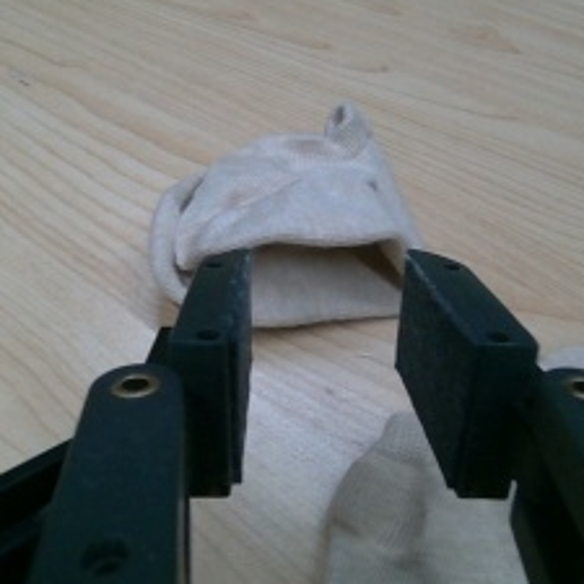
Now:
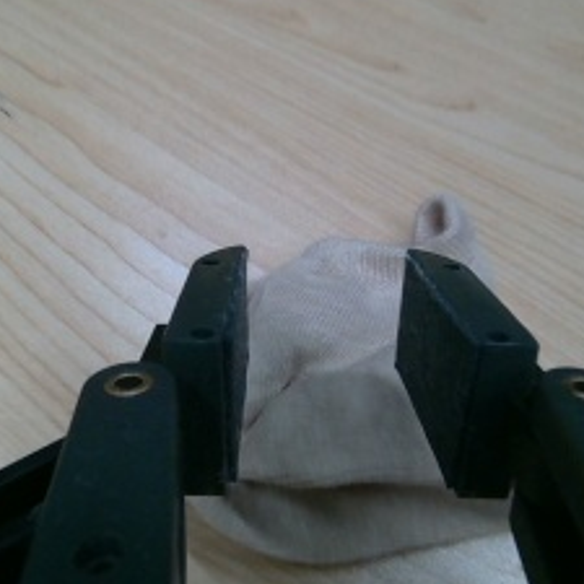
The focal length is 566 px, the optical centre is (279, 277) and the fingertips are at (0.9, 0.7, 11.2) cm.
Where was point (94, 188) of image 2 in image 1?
[92, 127]
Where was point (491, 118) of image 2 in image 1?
[401, 76]
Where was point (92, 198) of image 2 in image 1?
[90, 133]
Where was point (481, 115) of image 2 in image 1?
[392, 74]
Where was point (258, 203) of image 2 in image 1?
[215, 133]
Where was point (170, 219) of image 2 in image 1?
[149, 144]
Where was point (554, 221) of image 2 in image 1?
[445, 139]
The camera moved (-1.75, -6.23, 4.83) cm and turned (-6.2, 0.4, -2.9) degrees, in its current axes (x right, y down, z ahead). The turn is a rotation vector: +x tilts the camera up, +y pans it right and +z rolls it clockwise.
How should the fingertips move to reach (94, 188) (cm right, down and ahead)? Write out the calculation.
Match in image 1: (92, 127)
Lens distortion: small
With the camera's turn undone = (92, 127) rotated by (6.2, -0.4, 2.9) degrees = (90, 49)
Parallax in y = 49 - 188 = -139 px
Pixels from centre = 49 - 277 = -228 px
Depth = (focal length · move down - pixels from centre · move ahead) / parallax = (566 · (-6.23) - (-228) · 4.83) / (-139) = (-3526.18 - (-1101.24)) / (-139) = -2424.94 / (-139) = 17.4 cm
Right of the camera = (x - centre x) · depth / focal length = (94 - 279) · 17.4 / 566 = -5.7 cm
Down from the camera = (y - centre y) · depth / focal length = (188 - 277) · 17.4 / 566 = -2.7 cm
From the fingertips = (right, down, depth) - fingertips = (-5.7, -2.7, 17.4) - (0.9, 0.7, 11.2) = (-6.6, -3.4, 6.2) cm
Would the fingertips close on that exact spot? no
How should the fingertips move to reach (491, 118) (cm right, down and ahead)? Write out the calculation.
Match in image 1: (401, 76)
Lens distortion: small
With the camera's turn undone = (401, 76) rotated by (6.2, -0.4, 2.9) degrees = (414, 11)
Parallax in y = 11 - 118 = -107 px
Pixels from centre = 11 - 277 = -266 px
Depth = (focal length · move down - pixels from centre · move ahead) / parallax = (566 · (-6.23) - (-266) · 4.83) / (-107) = (-3526.18 - (-1284.78)) / (-107) = -2241.4 / (-107) = 20.9 cm
Right of the camera = (x - centre x) · depth / focal length = (491 - 279) · 20.9 / 566 = 7.8 cm
Down from the camera = (y - centre y) · depth / focal length = (118 - 277) · 20.9 / 566 = -5.9 cm
From the fingertips = (right, down, depth) - fingertips = (7.8, -5.9, 20.9) - (0.9, 0.7, 11.2) = (6.9, -6.6, 9.7) cm
Would the fingertips close on that exact spot? no
